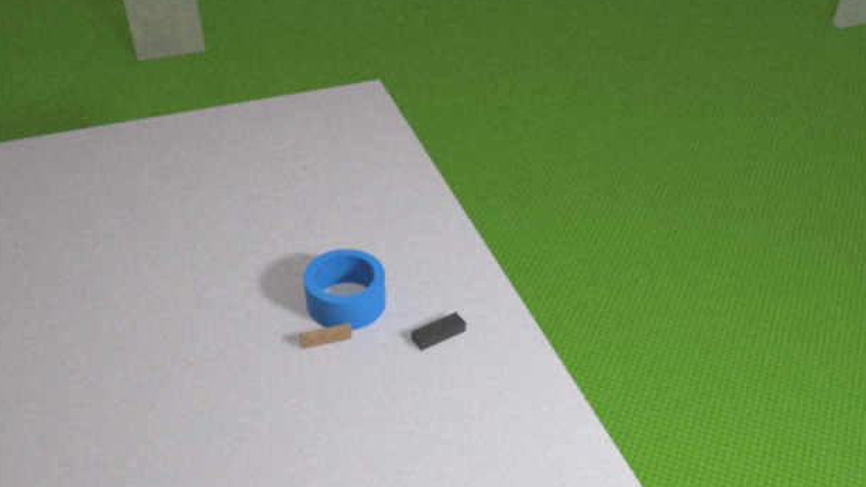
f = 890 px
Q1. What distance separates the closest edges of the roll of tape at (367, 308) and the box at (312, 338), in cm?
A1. ~0.6 cm.

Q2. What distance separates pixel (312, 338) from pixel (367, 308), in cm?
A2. ~7.7 cm.

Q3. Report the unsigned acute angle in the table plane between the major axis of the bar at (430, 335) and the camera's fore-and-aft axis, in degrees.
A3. ~57 degrees.

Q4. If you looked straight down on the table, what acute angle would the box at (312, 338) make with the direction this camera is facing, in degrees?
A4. ~72 degrees.

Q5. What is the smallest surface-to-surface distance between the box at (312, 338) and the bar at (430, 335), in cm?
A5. ~7.3 cm.

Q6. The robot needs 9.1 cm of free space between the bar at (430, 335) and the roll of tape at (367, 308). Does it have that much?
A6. No.

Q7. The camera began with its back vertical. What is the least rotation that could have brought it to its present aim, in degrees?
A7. ~40 degrees.

